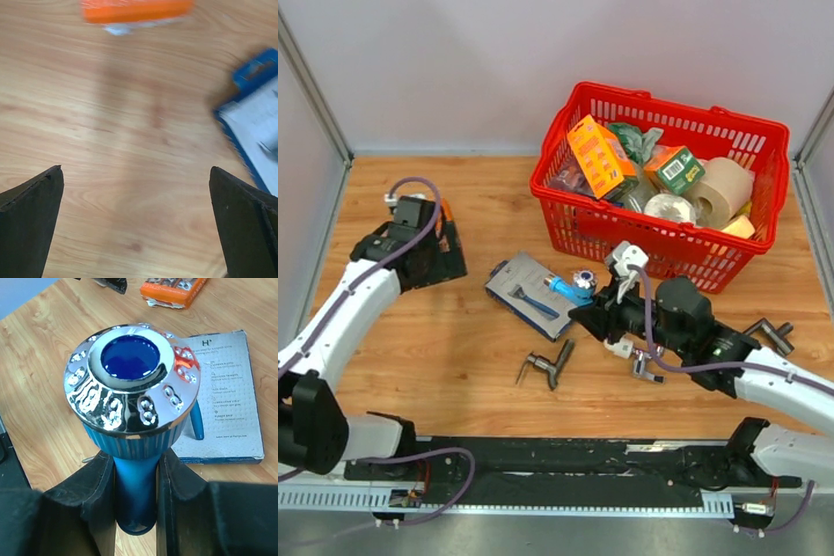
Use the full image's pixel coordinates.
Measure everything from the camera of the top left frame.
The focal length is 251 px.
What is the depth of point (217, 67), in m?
0.26
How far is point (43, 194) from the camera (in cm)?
11.6
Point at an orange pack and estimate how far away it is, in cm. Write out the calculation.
Location: (138, 11)
Opposite edges: (83, 17), (180, 17)
Apparent size = 180 − 83 = 97 px
Physical size ≈ 8.9 cm
Distance = focal length × physical size ÷ apparent size = 251 × 8.9 ÷ 97 = 23.0 cm
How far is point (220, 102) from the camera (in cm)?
26.9
